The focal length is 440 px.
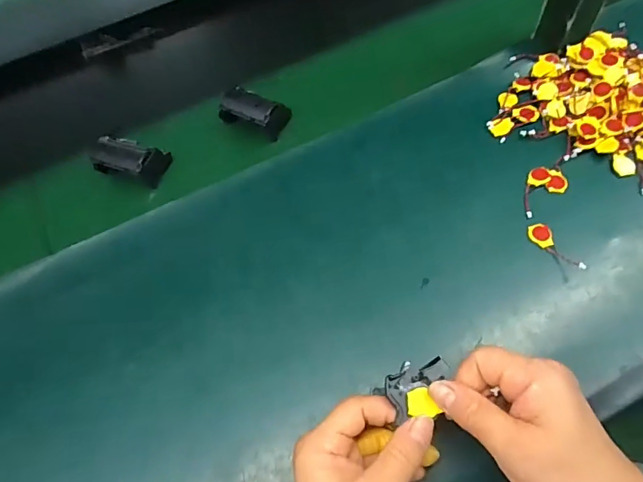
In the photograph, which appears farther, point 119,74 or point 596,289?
point 119,74

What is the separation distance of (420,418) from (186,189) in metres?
0.364

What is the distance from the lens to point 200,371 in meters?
0.392

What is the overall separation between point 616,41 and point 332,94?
33.2cm

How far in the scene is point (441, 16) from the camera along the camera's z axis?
55.9cm

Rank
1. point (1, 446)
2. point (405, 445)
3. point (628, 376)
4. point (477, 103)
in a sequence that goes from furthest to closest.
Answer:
1. point (477, 103)
2. point (1, 446)
3. point (628, 376)
4. point (405, 445)

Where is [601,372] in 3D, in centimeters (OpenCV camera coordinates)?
(22.3, 10.5, 35.2)

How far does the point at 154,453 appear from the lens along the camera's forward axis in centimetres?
36.2

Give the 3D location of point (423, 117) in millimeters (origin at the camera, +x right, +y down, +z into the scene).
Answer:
(111, -135, 481)

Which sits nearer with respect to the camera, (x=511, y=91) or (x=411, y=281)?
(x=411, y=281)

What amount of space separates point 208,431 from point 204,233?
0.176 meters

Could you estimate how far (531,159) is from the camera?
44.9cm

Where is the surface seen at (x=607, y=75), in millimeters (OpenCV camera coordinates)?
(301, -175, 464)

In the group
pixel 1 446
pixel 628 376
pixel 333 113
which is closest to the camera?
pixel 628 376

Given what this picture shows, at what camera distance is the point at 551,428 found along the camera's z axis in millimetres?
246

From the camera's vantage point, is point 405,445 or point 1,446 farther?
point 1,446

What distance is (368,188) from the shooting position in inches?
17.70

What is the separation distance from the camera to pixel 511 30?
549 millimetres

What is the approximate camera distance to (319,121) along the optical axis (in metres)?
0.594

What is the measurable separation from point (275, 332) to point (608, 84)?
42.2cm

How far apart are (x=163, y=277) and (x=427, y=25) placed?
0.447 metres

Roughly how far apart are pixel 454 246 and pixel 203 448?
0.919 ft

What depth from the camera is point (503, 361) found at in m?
0.275
